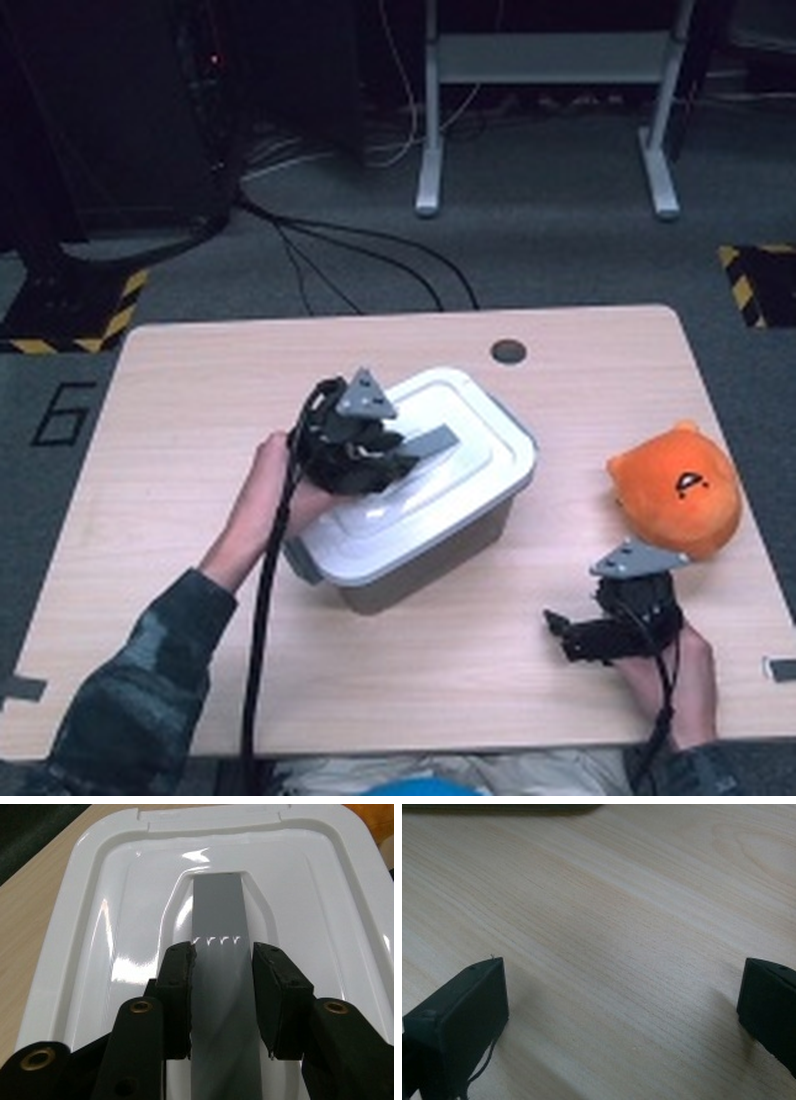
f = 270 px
What's the distance from my viewpoint to the surface at 3,914 in cm? Roughly is fine.
35
Which has the larger depth value, the grey strip @ 224,989 or the surface at 53,1011?
surface at 53,1011
In this picture, how far from the camera is the surface at 11,874 in cm? Roughly is fine.
133
Where along the depth axis is the surface at 159,883, counting from the camera in cm? Roughly is fine.
20
Which is farther out, the surface at 112,1009 or the surface at 236,1020?
surface at 112,1009
Can you tell how far the surface at 236,844 is from the camera in cm? Roughly is fine.
21
